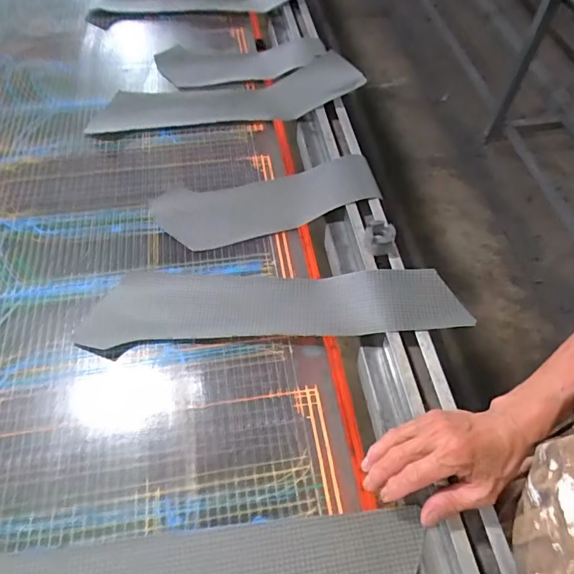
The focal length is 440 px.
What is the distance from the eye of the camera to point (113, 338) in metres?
0.527

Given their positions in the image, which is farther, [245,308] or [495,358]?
[495,358]

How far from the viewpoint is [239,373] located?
0.514 meters

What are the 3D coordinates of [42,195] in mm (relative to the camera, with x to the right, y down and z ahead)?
(-370, -139, 663)

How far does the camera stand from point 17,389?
49.5 cm

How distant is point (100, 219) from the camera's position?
63.4cm

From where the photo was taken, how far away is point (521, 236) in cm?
154.4

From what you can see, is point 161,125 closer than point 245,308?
No

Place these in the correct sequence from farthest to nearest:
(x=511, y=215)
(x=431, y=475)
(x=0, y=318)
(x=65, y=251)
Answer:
(x=511, y=215) > (x=65, y=251) > (x=0, y=318) > (x=431, y=475)

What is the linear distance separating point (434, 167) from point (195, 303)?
4.799ft

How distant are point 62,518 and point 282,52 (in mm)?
805

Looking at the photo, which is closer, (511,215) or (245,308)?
(245,308)

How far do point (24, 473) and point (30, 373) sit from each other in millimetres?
111

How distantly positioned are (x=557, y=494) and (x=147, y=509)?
362mm

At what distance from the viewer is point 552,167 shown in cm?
167.9

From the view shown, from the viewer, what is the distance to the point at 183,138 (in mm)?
740

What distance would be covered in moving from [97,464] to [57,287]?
241 millimetres

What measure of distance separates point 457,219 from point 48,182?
1349mm

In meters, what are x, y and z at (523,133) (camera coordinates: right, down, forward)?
(0.937, -0.609, 1.736)

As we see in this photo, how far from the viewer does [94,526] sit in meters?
0.424

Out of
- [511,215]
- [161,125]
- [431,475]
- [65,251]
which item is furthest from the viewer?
[511,215]

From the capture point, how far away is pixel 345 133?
705 millimetres

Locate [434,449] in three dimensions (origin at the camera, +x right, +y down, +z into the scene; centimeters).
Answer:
(13.3, 14.7, 39.6)
